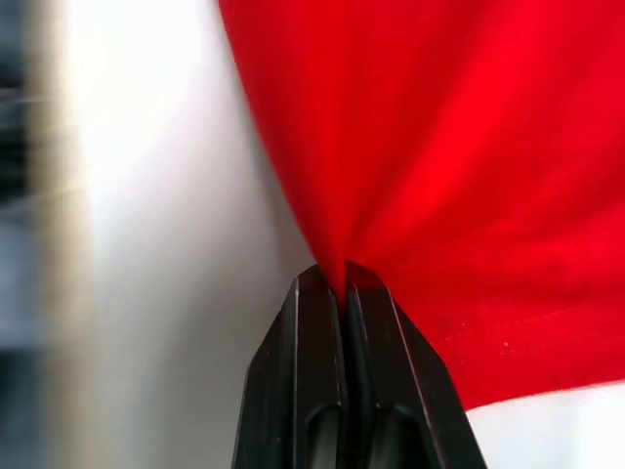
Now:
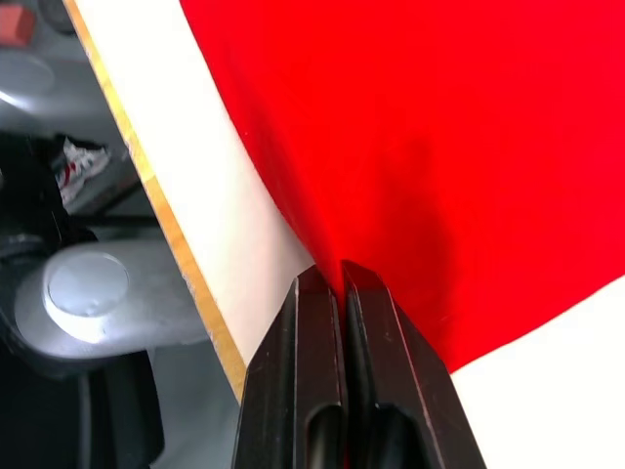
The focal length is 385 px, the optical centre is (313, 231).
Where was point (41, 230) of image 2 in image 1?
out of view
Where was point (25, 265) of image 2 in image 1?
out of view
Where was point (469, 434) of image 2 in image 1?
on the gripper
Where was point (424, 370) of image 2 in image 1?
on the gripper
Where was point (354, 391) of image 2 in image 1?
on the gripper
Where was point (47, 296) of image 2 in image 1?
out of view
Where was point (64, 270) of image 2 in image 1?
out of view
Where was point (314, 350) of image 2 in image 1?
on the gripper
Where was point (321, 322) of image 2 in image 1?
on the gripper
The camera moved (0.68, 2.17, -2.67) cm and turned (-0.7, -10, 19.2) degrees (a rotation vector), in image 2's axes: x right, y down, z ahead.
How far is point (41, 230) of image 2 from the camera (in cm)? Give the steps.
Same point in image 1: out of view, so can't triangulate
Depth ≈ 32.6 cm
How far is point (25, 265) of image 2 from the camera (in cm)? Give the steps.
Same point in image 1: out of view, so can't triangulate
Depth ≈ 29.3 cm
